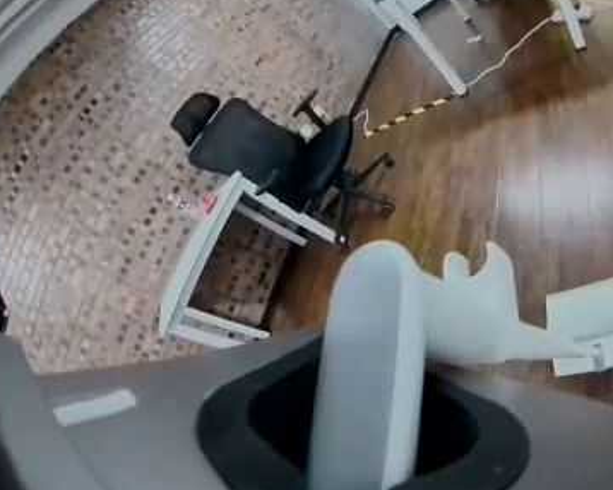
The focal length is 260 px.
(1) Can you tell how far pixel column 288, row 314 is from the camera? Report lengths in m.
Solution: 1.714 meters
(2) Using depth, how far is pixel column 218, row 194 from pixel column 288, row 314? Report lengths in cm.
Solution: 85.8 centimeters
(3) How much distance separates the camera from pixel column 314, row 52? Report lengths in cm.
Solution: 203.2 centimeters
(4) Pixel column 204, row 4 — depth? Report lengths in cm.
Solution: 153.8 centimeters
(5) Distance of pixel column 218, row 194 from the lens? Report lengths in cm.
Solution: 138.9 centimeters
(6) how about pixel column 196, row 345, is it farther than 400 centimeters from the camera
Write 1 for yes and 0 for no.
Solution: 0
